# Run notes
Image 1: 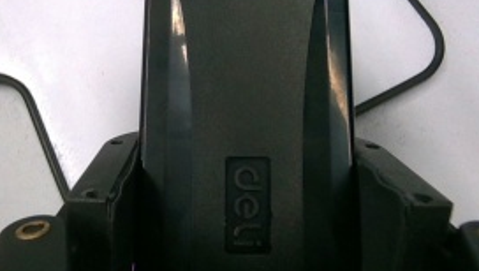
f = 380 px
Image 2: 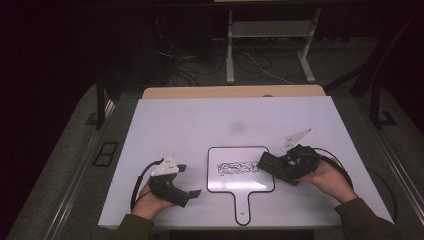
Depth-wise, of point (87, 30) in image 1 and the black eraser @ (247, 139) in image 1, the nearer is the black eraser @ (247, 139) in image 1.
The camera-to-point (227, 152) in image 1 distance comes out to 3.0 in.
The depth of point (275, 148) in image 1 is 3.0 in.
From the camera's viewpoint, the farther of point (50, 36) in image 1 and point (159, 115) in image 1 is point (50, 36) in image 1.
